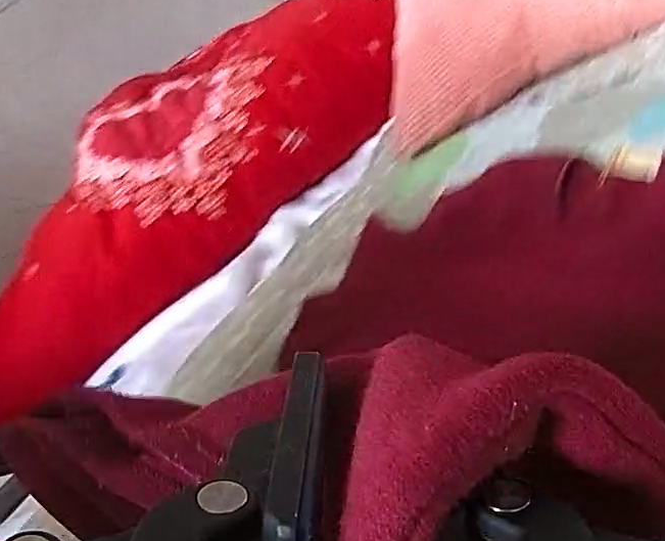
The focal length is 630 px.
Q1. 80 centimetres — is the surface at (77, 105) closer than that to the camera? True or false?
A1. False

Q2. depth from camera for the surface at (272, 344)
Use centimetres. No need to be exact. Write numbers in words.
A2. Fifty-three centimetres

Q3. Judging by depth only, is the surface at (21, 348) nearer to the viewer than the surface at (290, 514)? True or false?
A3. False

Q4. Give the 3D distance separating the surface at (77, 105) and the surface at (21, 348). Use centimetres. No need to be exact. Write numbers in words.
A4. One hundred ten centimetres

Q5. How far would I have to move to get from the surface at (80, 326) to the surface at (437, 468) in a straight line? Use centimetres. No need to be exact. Write numbers in words.
A5. Seventy centimetres

Q6. How much extra distance from the camera does the surface at (552, 235) have compared with the surface at (437, 468)? Use centimetres. No need to be exact. Write numbers in words.
A6. Thirty centimetres

Q7. Find the depth of the surface at (80, 326). Use centimetres. No need to be exact. Write numbers in words.
A7. Seventy-one centimetres

